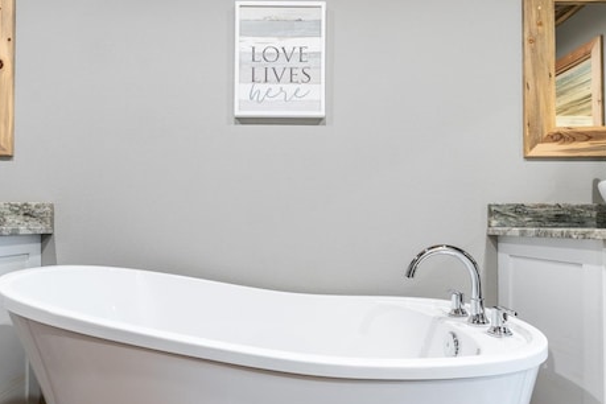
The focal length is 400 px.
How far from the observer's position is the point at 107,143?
1620 millimetres

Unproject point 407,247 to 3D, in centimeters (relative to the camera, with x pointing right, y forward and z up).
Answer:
(42, 167, -19)

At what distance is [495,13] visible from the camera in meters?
1.75

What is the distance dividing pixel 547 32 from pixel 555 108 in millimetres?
312

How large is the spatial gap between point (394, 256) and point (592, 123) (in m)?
0.97

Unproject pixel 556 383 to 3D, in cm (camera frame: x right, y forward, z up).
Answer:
(80, 131, -58)

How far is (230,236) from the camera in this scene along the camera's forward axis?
1.63m

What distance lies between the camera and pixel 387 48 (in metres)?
1.71

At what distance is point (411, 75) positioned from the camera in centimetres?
171

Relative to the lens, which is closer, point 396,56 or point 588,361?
point 588,361

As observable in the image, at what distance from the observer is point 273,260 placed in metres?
1.64

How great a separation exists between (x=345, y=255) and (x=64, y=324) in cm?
109

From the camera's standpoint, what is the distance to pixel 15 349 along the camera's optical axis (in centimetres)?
141

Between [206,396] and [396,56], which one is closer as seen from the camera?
[206,396]

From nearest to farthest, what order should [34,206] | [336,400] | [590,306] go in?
[336,400]
[590,306]
[34,206]

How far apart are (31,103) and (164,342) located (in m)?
1.38

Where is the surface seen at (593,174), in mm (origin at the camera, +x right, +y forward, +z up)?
(1184, 1740, 106)

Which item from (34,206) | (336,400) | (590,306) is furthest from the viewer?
(34,206)

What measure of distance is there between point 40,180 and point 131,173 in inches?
15.0

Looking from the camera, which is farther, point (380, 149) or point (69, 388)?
point (380, 149)

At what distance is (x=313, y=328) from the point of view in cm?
146

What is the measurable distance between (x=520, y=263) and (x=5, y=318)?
6.20 ft

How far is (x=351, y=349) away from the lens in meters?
1.43
